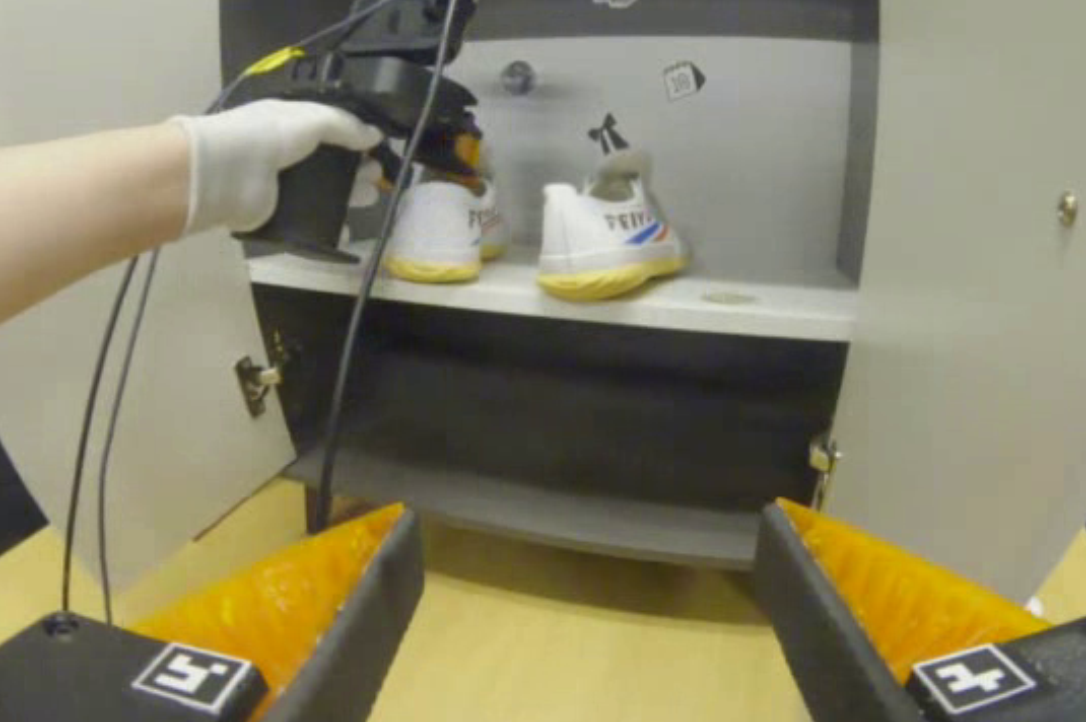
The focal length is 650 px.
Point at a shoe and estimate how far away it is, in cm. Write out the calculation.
Location: (607, 240)
Endpoints: (541, 254), (656, 208)
Span in the image = √((656 - 541)² + (254 - 208)²) = 124 px
Physical span ≈ 8.4 cm
Depth = focal length × physical span / span in the image = 650 × 8.4 / 124 = 44.0 cm
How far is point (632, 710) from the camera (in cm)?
38.6
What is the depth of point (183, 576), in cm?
48.9
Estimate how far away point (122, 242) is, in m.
0.228
